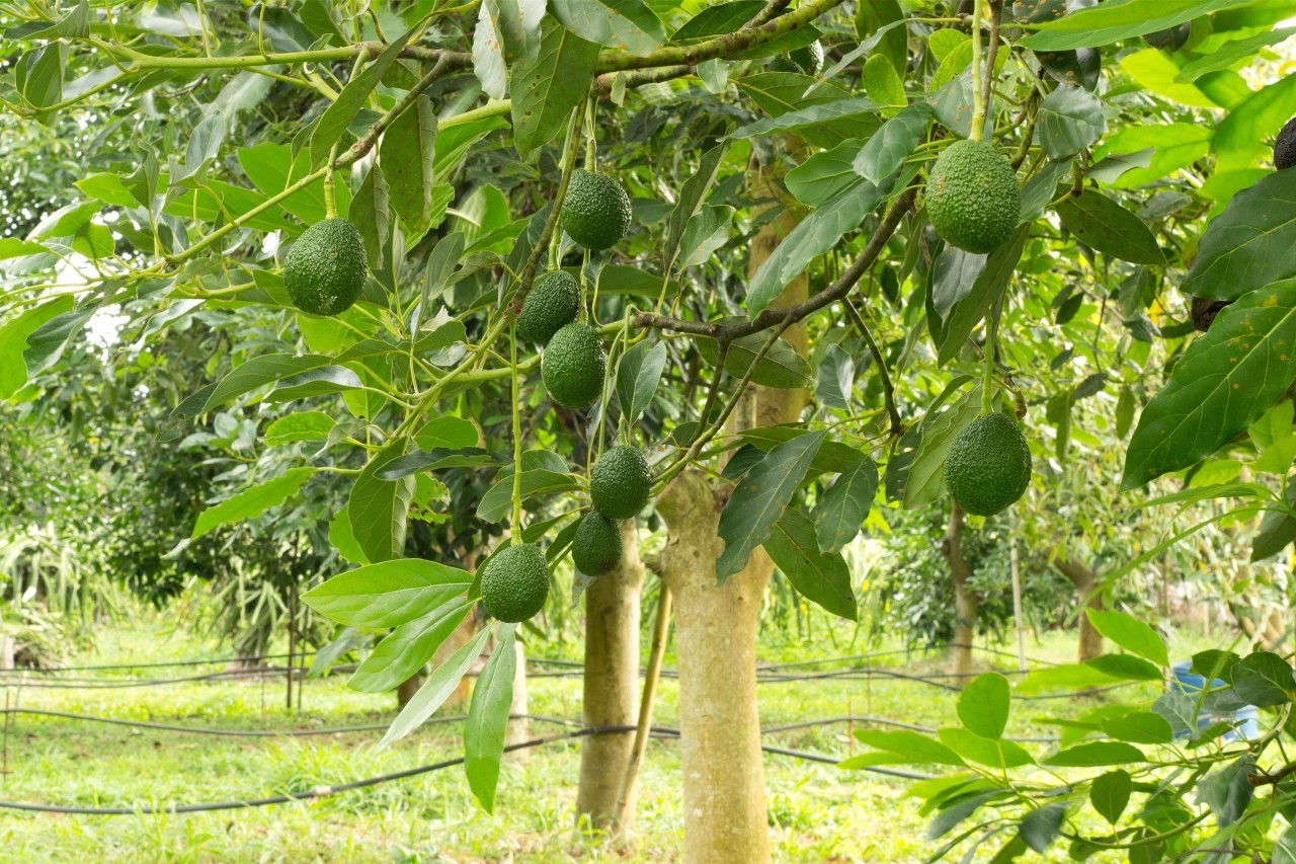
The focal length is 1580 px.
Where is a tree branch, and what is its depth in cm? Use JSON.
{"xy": [805, 304], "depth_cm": 157.1}
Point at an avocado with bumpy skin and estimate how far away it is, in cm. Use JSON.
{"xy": [973, 197], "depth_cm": 120.5}
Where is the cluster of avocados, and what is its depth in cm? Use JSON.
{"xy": [574, 388], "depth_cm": 154.4}
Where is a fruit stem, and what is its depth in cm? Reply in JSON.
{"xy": [516, 442], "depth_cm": 154.0}
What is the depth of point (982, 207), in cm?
120.5
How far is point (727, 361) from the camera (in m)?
1.860
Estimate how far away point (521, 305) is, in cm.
160.7
